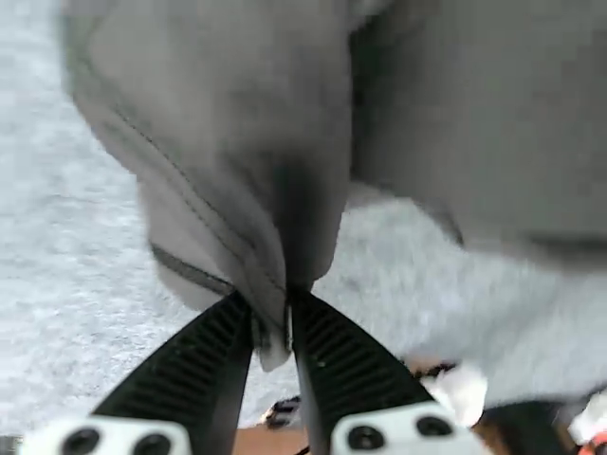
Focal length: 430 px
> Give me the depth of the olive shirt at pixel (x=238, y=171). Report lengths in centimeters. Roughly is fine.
13cm
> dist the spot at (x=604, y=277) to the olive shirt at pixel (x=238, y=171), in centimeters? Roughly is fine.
21cm
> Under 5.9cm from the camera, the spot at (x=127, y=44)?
no
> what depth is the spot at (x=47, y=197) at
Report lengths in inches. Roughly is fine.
6in
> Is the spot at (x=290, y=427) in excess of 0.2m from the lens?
yes
